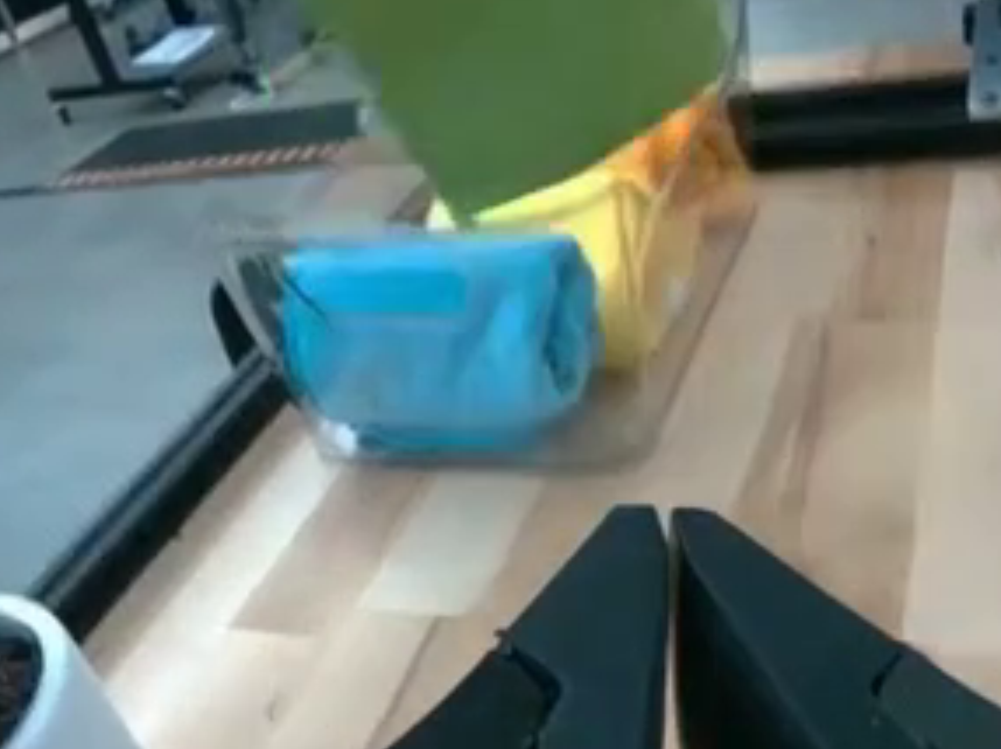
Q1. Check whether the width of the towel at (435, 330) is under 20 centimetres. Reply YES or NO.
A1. YES

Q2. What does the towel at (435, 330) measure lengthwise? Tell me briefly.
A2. 12 centimetres, roughly.

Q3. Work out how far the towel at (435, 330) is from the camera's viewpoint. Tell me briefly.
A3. Approximately 40 centimetres.

